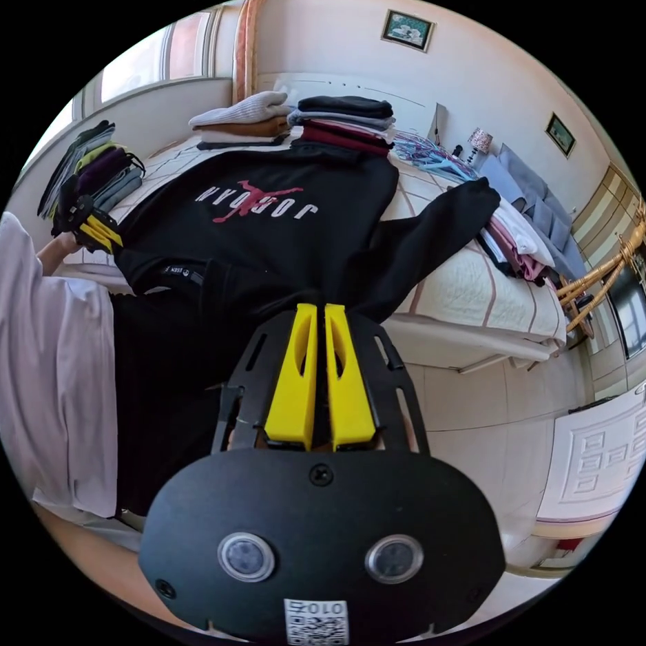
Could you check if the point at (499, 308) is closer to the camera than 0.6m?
Yes.
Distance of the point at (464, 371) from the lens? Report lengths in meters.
0.730m.
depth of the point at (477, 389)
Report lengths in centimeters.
73.3cm.
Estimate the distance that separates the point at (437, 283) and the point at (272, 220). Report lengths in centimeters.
28.3cm.
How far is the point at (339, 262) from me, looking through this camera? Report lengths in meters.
0.251m.
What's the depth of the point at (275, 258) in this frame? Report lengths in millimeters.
248mm.
